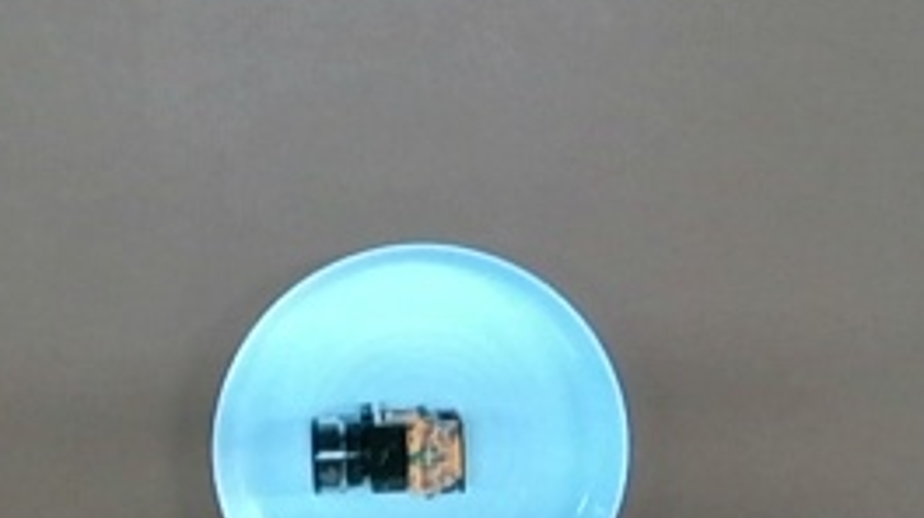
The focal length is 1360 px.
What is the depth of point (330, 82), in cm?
61.1
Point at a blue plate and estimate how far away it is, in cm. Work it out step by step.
Location: (453, 330)
Endpoints: (215, 448), (628, 448)
Apparent size = 628 − 215 = 413 px
True size ≈ 18.5 cm
Depth = focal length × true size ÷ apparent size = 1360 × 18.5 ÷ 413 = 60.9 cm
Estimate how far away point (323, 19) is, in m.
0.609
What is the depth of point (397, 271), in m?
0.607
